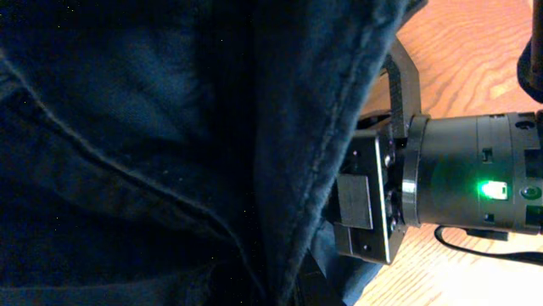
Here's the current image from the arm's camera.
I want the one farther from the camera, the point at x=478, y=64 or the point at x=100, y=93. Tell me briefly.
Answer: The point at x=478, y=64 lies farther out.
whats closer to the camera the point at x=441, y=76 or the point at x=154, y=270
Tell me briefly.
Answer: The point at x=154, y=270 is in front.
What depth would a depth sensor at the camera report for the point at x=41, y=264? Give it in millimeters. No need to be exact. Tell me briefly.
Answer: It's about 144 millimetres away.
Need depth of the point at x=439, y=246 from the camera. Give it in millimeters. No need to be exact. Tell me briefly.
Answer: That's 299 millimetres.
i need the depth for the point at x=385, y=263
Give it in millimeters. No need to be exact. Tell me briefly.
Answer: Maybe 128 millimetres.
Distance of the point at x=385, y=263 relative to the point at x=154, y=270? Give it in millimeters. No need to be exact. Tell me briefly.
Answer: It's about 130 millimetres.
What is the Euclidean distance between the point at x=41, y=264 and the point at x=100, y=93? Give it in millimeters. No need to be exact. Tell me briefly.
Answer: Best guess: 100 millimetres.
